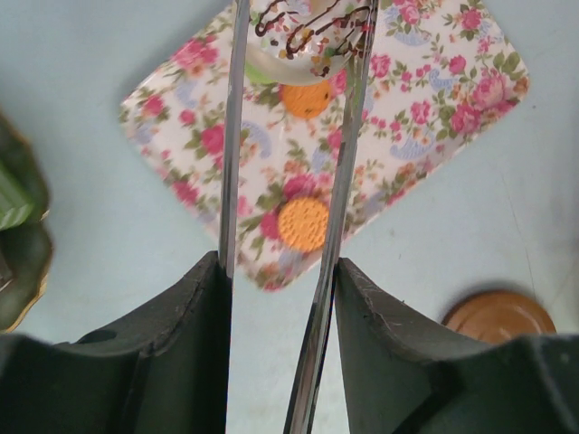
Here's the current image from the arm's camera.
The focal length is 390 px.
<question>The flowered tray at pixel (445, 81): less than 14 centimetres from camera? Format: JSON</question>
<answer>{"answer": false}</answer>
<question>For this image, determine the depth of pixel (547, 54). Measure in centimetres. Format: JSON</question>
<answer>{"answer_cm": 33.4}</answer>
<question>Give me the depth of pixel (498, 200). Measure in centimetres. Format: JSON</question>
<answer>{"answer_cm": 35.1}</answer>
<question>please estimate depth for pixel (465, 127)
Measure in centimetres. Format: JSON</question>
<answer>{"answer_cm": 33.9}</answer>
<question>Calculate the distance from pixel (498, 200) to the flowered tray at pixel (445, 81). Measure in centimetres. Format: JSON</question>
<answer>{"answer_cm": 11.7}</answer>
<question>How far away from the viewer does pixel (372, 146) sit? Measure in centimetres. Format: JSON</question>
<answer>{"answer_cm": 34.2}</answer>
